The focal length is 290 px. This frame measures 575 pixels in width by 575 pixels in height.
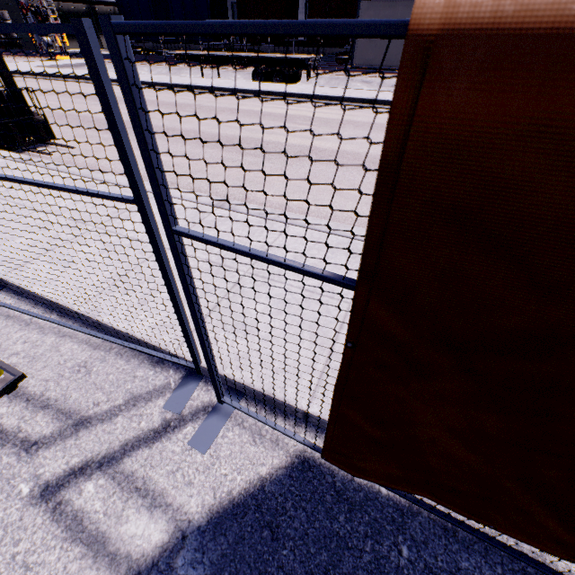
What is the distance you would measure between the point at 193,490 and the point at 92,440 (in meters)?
0.87

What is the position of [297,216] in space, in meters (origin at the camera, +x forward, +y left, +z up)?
(4.36, -0.16, 1.07)

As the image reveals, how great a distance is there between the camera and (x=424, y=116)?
0.52 meters

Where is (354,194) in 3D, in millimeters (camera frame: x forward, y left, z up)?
(5691, -1325, 1841)

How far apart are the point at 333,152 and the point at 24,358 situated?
7597mm

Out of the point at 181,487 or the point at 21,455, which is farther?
the point at 21,455

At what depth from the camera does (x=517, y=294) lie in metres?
0.67

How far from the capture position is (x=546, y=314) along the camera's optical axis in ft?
2.20

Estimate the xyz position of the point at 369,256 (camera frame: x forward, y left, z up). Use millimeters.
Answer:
(746, -213, 80)

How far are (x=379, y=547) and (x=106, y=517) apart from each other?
1.66 meters

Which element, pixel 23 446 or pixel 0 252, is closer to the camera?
pixel 23 446

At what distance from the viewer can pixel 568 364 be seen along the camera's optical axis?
733mm

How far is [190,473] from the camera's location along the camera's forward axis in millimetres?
1959

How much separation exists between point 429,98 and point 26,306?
13.4 ft

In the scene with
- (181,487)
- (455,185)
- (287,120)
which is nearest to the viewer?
(455,185)

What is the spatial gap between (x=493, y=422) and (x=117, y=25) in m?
1.69

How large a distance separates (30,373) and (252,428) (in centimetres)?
205

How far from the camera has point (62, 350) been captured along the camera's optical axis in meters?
2.70

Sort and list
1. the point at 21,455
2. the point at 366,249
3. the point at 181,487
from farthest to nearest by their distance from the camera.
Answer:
the point at 21,455
the point at 181,487
the point at 366,249

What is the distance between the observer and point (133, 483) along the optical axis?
75.2 inches

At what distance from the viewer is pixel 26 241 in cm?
384

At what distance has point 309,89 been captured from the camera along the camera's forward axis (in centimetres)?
1471

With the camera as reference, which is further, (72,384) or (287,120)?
(287,120)
